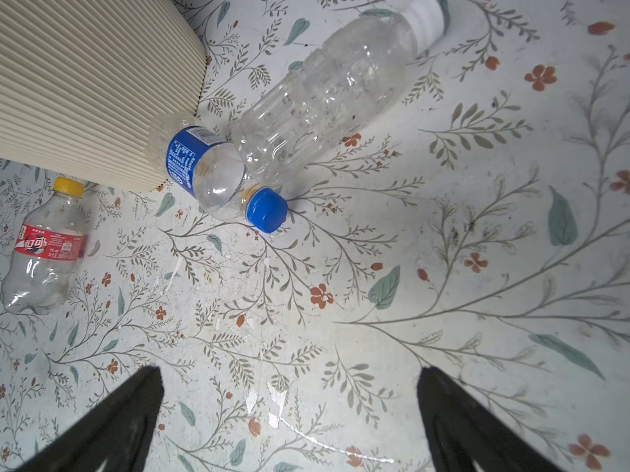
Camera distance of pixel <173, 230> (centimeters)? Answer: The depth is 28.0cm.
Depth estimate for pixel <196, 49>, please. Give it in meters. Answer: Depth: 0.284m.
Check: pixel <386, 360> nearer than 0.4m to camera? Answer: Yes.
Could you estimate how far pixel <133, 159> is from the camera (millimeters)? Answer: The depth is 247mm.
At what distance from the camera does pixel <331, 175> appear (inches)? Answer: 9.0in.
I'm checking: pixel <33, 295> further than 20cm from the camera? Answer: Yes.
